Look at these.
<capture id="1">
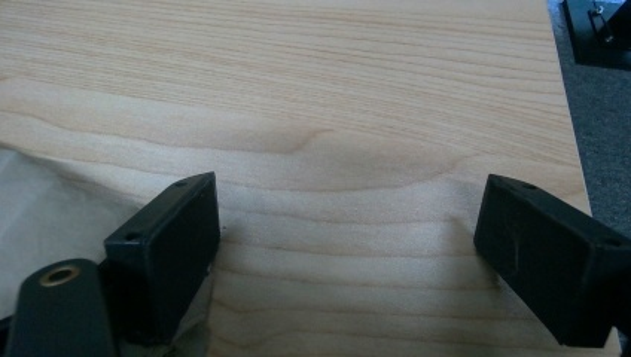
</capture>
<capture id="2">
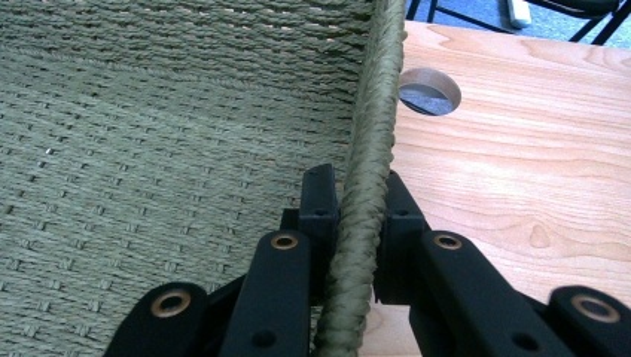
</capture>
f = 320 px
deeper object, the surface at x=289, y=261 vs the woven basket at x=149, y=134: The woven basket at x=149, y=134
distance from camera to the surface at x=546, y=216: 0.191 meters
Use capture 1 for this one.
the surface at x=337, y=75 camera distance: 0.133 meters
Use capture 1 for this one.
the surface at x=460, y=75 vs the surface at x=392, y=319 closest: The surface at x=392, y=319
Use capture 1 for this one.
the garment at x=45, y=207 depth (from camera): 0.105 meters
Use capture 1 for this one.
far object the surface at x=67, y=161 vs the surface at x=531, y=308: The surface at x=67, y=161
